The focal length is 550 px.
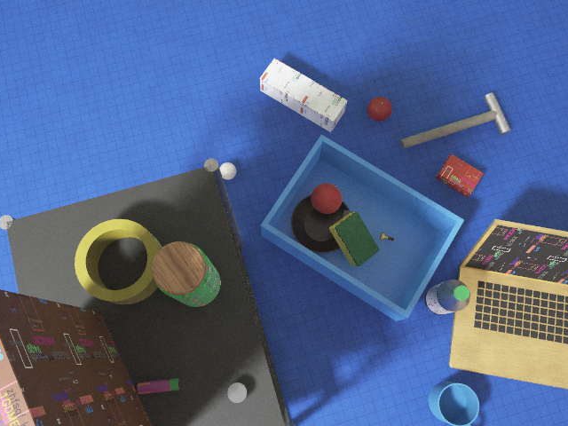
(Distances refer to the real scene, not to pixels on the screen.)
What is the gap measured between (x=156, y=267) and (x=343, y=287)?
2.629ft

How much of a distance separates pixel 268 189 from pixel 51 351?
36.37 inches

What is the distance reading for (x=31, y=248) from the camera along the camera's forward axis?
734mm

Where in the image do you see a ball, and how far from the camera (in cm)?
(228,170), 135.1 cm

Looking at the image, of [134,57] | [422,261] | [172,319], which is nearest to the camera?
[172,319]

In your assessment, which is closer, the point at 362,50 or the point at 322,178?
the point at 322,178

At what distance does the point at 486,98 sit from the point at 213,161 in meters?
0.937

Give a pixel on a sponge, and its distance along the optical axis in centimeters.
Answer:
(354, 239), 128.4 centimeters

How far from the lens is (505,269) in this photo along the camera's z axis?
1302 millimetres

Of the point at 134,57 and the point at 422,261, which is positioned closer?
the point at 422,261

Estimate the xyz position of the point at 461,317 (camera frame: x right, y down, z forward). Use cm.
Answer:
(41.9, 24.6, 130.1)

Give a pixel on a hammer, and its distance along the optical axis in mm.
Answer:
(463, 124), 1406 mm

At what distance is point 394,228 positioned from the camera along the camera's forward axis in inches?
53.57

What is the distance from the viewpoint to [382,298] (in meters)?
1.202

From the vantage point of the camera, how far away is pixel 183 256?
58.5 cm

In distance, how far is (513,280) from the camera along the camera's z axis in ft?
4.345

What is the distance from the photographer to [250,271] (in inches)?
52.52

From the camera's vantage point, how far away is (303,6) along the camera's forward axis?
151.2 cm

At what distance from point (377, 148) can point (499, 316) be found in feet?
1.645

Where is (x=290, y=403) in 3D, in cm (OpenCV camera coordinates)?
(1.5, 43.5, 126.1)
